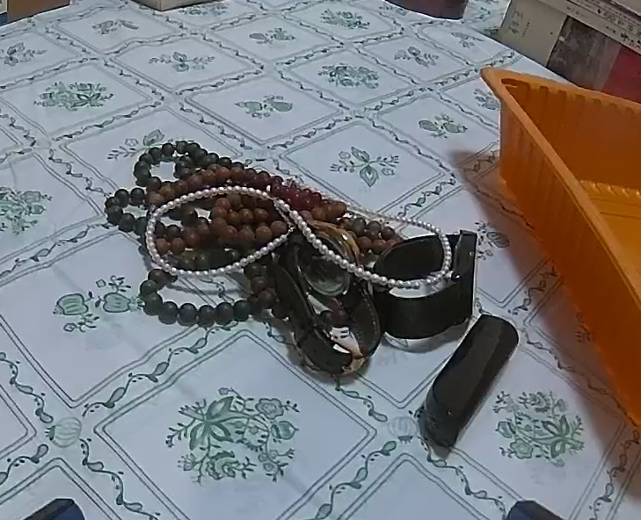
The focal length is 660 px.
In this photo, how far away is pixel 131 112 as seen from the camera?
40.1 cm

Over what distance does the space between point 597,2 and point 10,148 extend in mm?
536

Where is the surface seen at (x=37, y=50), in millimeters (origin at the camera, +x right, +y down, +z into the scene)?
(-211, -165, 450)

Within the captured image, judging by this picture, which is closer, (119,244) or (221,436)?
(221,436)

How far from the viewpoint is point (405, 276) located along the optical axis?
0.307 meters

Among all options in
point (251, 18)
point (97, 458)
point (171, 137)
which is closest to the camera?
point (97, 458)

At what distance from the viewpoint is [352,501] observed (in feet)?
0.742

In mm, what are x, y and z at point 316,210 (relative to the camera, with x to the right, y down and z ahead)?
(-2, -24, 315)

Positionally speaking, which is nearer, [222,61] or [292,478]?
[292,478]

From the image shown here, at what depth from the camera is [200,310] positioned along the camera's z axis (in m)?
0.276

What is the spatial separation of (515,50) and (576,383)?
46.8 cm

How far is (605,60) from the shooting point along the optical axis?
60.3 cm

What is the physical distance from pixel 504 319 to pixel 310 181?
143 millimetres

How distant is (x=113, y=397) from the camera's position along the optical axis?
23.8 centimetres

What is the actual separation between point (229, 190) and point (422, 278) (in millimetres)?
103

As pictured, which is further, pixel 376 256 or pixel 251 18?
pixel 251 18

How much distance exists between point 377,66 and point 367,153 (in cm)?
15.4

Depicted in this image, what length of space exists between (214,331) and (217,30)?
346 mm

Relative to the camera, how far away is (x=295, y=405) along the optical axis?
0.255m

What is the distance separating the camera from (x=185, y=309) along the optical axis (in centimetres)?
27.5

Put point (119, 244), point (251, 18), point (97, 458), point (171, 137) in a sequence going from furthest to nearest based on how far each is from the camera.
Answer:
1. point (251, 18)
2. point (171, 137)
3. point (119, 244)
4. point (97, 458)

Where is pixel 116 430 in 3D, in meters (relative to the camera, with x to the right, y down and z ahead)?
(-0.075, 0.062, 0.228)

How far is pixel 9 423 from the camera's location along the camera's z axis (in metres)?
0.218
